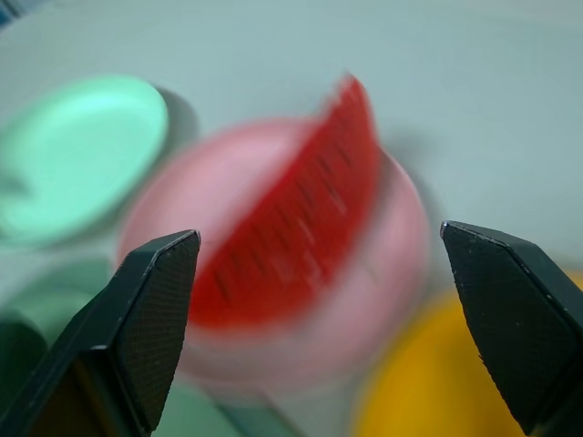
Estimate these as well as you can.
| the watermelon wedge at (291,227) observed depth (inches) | 8 |
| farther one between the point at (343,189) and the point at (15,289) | point at (15,289) |
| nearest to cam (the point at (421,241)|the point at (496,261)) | point at (496,261) |
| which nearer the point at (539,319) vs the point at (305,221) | point at (539,319) |
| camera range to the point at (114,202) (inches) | 12 |
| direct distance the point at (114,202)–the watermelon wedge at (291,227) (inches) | 7 |
